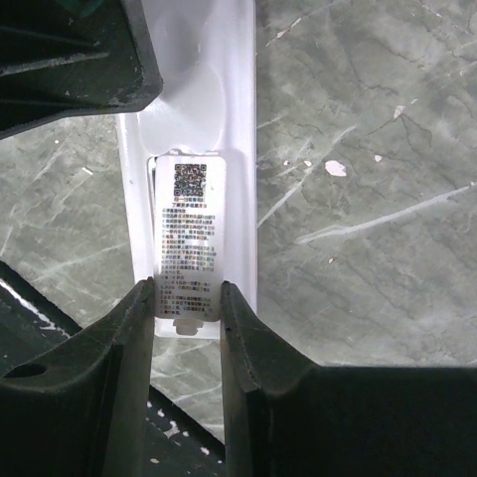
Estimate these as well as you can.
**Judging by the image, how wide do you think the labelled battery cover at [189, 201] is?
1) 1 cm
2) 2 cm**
2) 2 cm

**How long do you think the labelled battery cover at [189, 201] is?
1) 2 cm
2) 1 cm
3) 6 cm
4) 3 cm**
3) 6 cm

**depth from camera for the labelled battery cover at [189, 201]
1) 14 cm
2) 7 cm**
1) 14 cm

